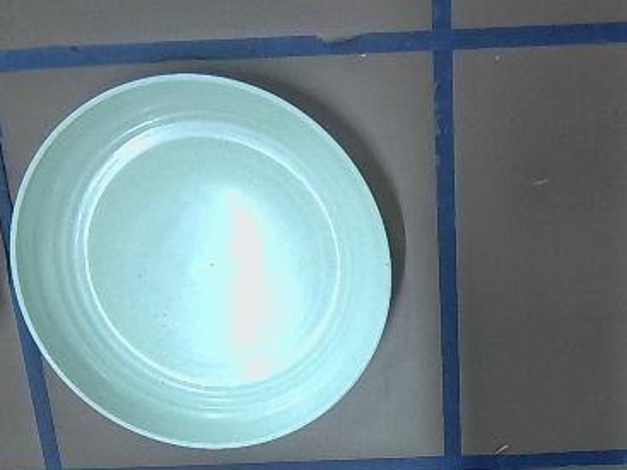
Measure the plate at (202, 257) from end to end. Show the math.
True size ~ 19.8 cm
Opposite edges: (61, 123), (338, 399)
Apparent size = sqrt((338 - 61)**2 + (399 - 123)**2) = 391 px
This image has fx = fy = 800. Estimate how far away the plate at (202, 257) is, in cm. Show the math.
Depth = focal length * true size / apparent size = 800 * 19.8 / 391 = 40.5 cm
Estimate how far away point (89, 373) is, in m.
0.442
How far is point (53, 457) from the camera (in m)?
0.477
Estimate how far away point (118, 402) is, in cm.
44.7
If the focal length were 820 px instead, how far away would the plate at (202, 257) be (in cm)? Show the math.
Depth = focal length * true size / apparent size = 820 * 19.8 / 391 = 41.5 cm
